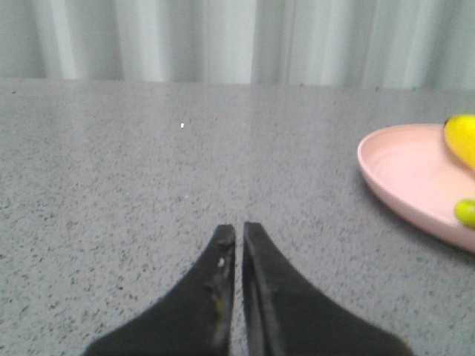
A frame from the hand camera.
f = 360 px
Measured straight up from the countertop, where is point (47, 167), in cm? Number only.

0.0

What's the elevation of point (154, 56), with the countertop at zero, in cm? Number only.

4.0

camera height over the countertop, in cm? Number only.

15.5

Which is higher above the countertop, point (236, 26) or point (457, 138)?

point (236, 26)

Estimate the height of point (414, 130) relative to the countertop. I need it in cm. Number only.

2.9

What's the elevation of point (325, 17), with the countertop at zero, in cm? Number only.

11.4

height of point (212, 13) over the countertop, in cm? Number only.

11.2

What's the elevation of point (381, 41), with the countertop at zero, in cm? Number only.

8.2

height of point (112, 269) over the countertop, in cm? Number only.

0.0

